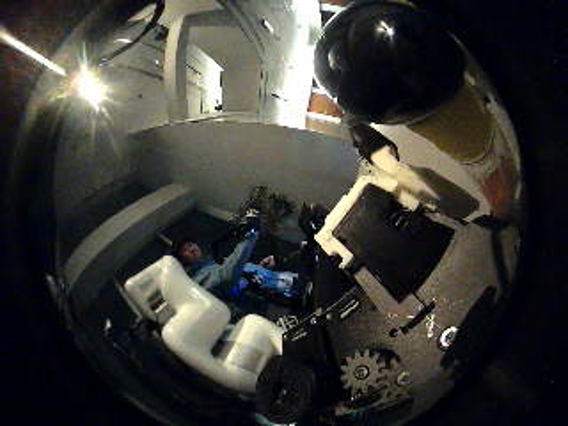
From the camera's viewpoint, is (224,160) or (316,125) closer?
(224,160)

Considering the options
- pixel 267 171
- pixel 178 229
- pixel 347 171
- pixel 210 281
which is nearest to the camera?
pixel 210 281

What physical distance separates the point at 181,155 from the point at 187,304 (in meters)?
3.203

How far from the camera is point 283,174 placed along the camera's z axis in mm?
1989

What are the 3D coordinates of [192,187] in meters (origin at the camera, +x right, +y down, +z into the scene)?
(-2.051, -0.528, 2.740)

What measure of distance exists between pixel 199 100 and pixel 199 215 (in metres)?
4.019

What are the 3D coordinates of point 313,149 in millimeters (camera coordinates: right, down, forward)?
(419, -802, 1683)

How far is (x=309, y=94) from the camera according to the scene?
383.8cm

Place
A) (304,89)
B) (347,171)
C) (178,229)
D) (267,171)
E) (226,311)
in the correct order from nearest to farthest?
(226,311)
(347,171)
(267,171)
(178,229)
(304,89)

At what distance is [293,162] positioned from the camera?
6.057ft

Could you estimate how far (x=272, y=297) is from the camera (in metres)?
0.722

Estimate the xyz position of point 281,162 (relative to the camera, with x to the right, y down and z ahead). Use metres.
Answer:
(-0.006, -0.692, 1.894)

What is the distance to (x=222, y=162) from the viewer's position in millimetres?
2169

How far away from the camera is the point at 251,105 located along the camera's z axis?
3.292 m

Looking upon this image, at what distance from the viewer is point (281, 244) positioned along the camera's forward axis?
2572 millimetres

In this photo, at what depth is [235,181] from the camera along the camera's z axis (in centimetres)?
231.2

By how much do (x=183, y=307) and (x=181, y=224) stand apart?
3.254m

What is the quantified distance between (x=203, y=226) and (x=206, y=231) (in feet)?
0.676

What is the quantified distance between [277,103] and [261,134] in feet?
12.073

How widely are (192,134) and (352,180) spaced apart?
2.852 metres

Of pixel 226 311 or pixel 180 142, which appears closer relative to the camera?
pixel 226 311

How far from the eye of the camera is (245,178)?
2.206 m

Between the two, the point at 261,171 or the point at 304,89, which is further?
the point at 304,89
